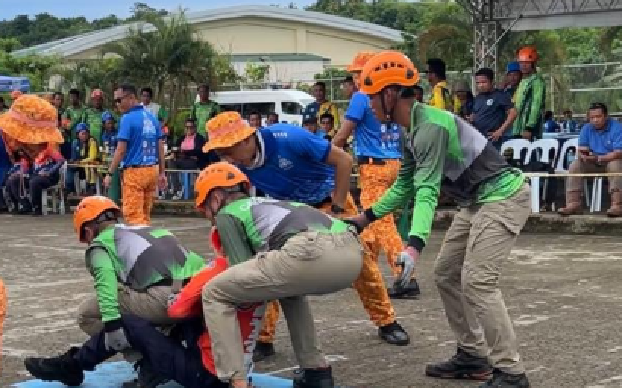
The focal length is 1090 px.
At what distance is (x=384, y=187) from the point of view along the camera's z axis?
8.83 meters

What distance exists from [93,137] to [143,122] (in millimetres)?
7331

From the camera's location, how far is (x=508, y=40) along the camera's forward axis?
961 inches

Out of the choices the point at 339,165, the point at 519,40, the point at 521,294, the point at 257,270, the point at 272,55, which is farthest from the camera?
the point at 272,55

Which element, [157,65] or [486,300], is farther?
[157,65]

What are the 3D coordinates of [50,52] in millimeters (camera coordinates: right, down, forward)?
(-9854, -5395, 40655)

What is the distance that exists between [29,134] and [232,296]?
1262 mm

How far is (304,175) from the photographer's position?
670 centimetres

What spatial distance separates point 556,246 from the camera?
449 inches

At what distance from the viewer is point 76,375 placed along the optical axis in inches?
225

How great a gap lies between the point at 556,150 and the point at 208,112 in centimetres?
624

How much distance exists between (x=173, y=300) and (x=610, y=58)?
30.1 metres

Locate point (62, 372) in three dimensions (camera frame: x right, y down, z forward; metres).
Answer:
(-1.32, 0.95, 5.72)

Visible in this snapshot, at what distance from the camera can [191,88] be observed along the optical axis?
2708 centimetres

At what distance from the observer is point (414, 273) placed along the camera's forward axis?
9.47 meters

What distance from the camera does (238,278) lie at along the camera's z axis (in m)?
5.04

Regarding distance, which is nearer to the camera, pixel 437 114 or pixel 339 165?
pixel 437 114

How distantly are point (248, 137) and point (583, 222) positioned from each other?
7.38m

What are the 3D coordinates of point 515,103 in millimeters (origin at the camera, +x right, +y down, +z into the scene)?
(2383, -1060, 13137)

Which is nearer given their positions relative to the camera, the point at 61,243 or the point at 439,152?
the point at 439,152

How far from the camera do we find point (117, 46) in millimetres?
27117

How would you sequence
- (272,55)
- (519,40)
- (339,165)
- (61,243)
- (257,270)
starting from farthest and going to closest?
1. (272,55)
2. (519,40)
3. (61,243)
4. (339,165)
5. (257,270)

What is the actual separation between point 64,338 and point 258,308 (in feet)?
7.19
